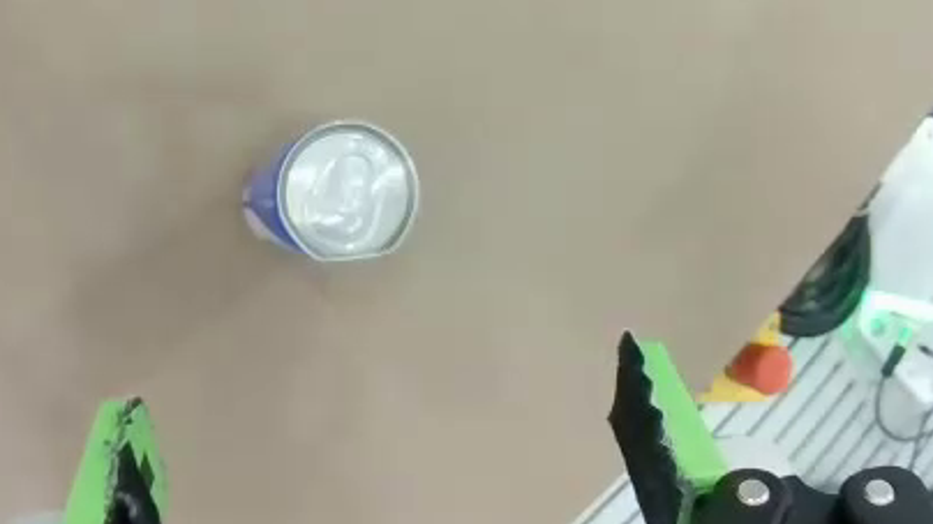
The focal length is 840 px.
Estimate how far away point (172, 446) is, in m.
0.416
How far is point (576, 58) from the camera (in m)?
0.506
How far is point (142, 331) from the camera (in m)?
0.418
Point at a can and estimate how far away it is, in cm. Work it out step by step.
Position in the image: (336, 199)
Edge pixels: (331, 123), (331, 259)
Apparent size = 259 - 123 = 136 px
Real size ≈ 5.2 cm
Depth = focal length * real size / apparent size = 840 * 5.2 / 136 = 32.1 cm
